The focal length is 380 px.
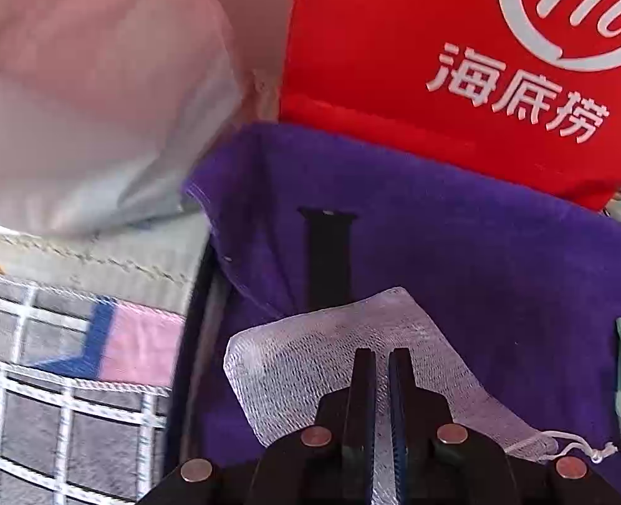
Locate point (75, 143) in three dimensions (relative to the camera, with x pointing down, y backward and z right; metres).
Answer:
(-0.041, -0.122, -0.091)

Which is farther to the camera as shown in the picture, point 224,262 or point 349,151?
point 349,151

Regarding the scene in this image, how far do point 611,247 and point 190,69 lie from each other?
27.4 cm

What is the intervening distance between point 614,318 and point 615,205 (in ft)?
0.362

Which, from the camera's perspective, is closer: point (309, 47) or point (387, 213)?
point (309, 47)

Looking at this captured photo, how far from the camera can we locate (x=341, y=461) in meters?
0.073

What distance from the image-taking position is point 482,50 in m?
0.135

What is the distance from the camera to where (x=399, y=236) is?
200 millimetres

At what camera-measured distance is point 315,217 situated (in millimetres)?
199

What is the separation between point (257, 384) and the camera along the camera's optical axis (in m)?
0.127

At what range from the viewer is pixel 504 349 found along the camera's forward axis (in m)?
0.176

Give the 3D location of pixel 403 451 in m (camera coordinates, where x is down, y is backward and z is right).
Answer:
(0.042, -0.072, 0.018)

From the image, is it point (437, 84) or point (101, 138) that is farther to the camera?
point (437, 84)

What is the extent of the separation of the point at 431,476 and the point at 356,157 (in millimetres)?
153

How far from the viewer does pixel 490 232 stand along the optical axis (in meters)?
0.203

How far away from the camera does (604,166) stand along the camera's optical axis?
0.172 m

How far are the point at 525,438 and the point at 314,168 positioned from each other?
15.8 centimetres

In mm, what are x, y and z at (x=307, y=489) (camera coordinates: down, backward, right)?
(46, -65, -2)

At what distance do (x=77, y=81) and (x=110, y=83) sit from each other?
0.048 ft

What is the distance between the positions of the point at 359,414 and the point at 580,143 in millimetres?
183

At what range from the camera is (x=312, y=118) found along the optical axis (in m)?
0.187
